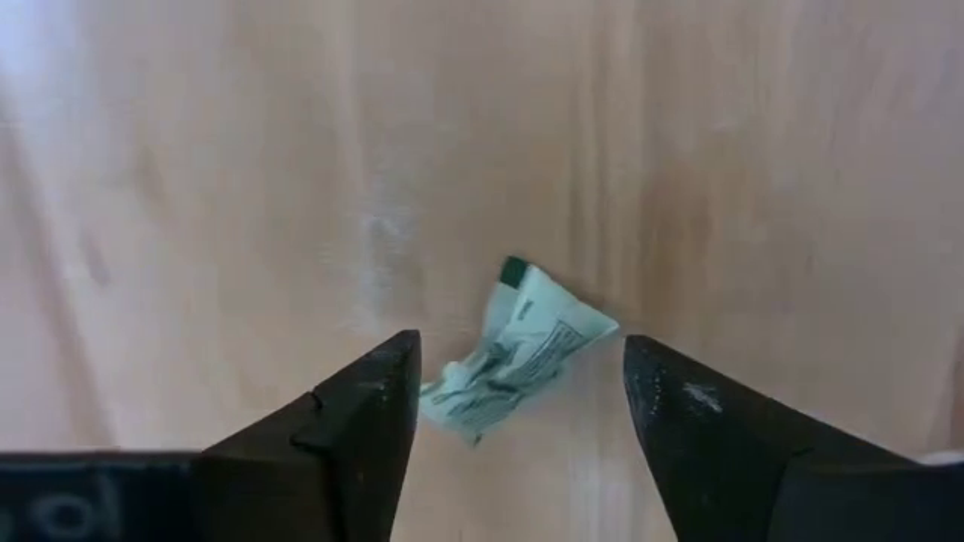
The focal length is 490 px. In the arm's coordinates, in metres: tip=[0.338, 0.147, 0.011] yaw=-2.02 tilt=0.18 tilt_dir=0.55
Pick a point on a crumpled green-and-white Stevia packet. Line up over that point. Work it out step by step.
Crumpled green-and-white Stevia packet: pixel (515, 359)
Where the gripper would land: (534, 338)
Error right in the picture ~ -0.004 m
Error up in the picture ~ -0.006 m
Picture right, in the arm's axes = (cos(yaw), sin(yaw)) = (cos(-2.02), sin(-2.02)) = (-0.434, -0.901)
Picture up, in the arm's axes = (-sin(yaw), cos(yaw)) = (0.901, -0.434)
Move = error right * picture right + error up * picture up = -0.004 * (-0.434, -0.901) + (-0.006) * (0.901, -0.434) = (-0.004, 0.006) m
Target = tip + move = (0.338, 0.147) + (-0.004, 0.006) = (0.334, 0.153) m
Length of the move = sqrt((-0.004)**2 + 0.006**2) = 0.007 m
Lined up already (within 0.02 m)? 0.007 < 0.02, so yes
